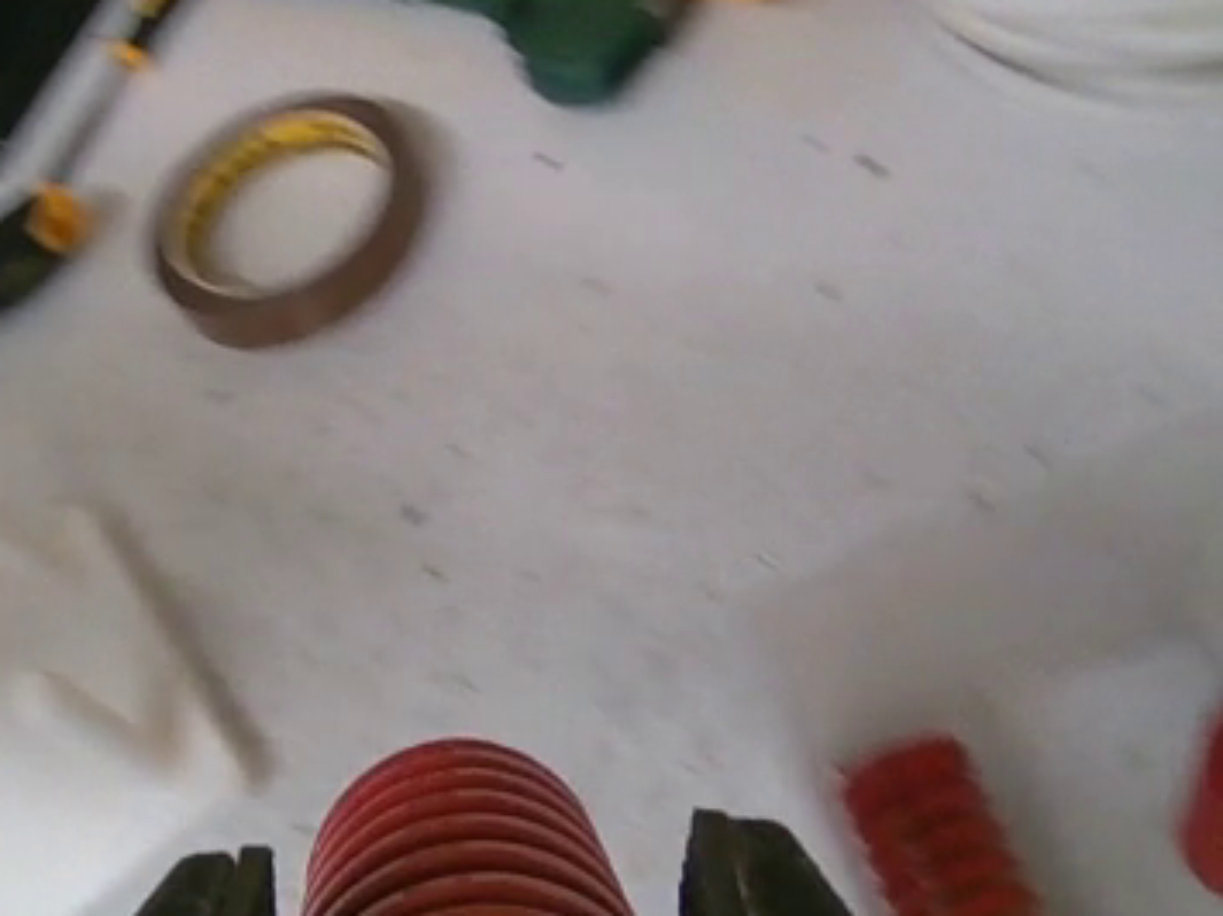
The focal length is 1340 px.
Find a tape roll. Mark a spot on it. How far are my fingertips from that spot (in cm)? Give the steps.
Where the fingertips would meet: pixel (461, 900), depth ≈ 9.6 cm
Tape roll: pixel (239, 315), depth ≈ 43.7 cm
Ahead = object depth - fingertip depth = 43.7 - 9.6 = 34.1 cm
Right of the fingertips ≈ -6.9 cm
Down from the fingertips ≈ -7.3 cm
Straight-line distance = √(ahead² + right² + down²) = √(34.1² + (-6.9)² + (-7.3)²) = 35.5 cm
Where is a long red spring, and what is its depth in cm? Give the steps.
Location: (966, 910)
Opposite edges: (889, 904), (1009, 851)
Apparent span = √((1009 - 889)² + (904 - 851)²) = 131 px
Actual span ≈ 2.6 cm
Depth = focal length × actual span / apparent span = 1340 × 2.6 / 131 = 26.6 cm
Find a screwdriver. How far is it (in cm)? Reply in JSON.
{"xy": [39, 235], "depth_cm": 48.5}
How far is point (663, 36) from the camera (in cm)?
45.1
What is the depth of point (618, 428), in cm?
38.3
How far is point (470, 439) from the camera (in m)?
0.398
